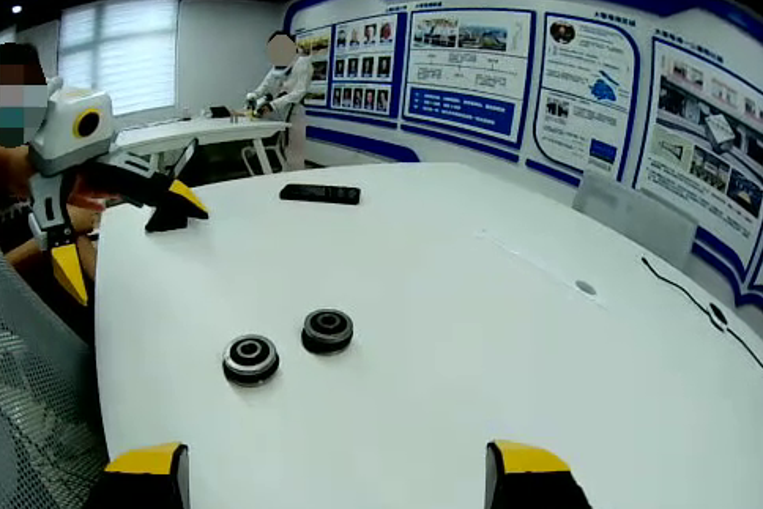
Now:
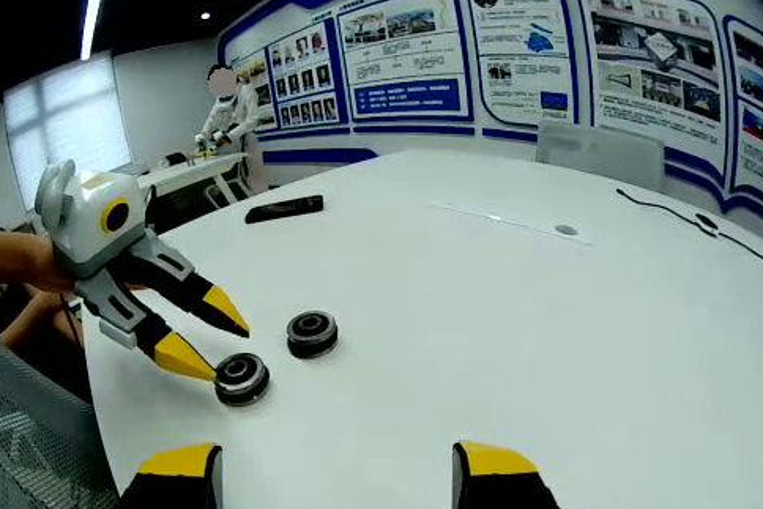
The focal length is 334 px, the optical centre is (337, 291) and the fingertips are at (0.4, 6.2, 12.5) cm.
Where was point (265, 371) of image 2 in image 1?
[276, 358]
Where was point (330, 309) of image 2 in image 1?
[348, 310]
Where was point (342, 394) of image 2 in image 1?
[349, 397]
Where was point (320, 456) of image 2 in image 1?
[316, 454]
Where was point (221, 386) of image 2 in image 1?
[229, 364]
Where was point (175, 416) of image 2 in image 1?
[179, 383]
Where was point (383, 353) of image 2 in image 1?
[392, 366]
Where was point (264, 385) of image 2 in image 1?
[272, 372]
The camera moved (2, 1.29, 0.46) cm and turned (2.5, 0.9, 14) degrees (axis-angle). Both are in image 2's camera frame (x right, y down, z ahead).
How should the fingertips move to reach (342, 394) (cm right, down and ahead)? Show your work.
Match in image 1: (349, 397)
Lens distortion: small
Corrected for the turn = (349, 397) rotated by (-2.5, -0.9, -14) degrees = (371, 407)
Disparity in x = 371 - 342 = 29 px
Pixels from centre = 371 - 337 = 34 px
Depth = (focal length × move right - pixels from centre × move ahead) / disparity = (334 × 2 - 34 × 0.46) / 29 = (668 - 15.64) / 29 = 652.36 / 29 = 22.5 cm
Right of the camera ≈ 0.4 cm
Down from the camera ≈ 7.2 cm
From the fingertips = (right, down, depth) - fingertips = (0.4, 7.2, 22.5) - (0.4, 6.2, 12.5) = (0.0, 1.0, 10.0) cm
Between the fingers? no
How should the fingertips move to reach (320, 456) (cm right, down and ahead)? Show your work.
Match in image 1: (316, 454)
Lens distortion: too large to triangulate
Depth by eye ≈ 18.7 cm
Right of the camera ≈ -1.0 cm
Down from the camera ≈ 10.1 cm
From the fingertips = (right, down, depth) - fingertips = (-1.0, 10.1, 18.7) - (0.4, 6.2, 12.5) = (-1.4, 3.9, 6.2) cm
Between the fingers? no
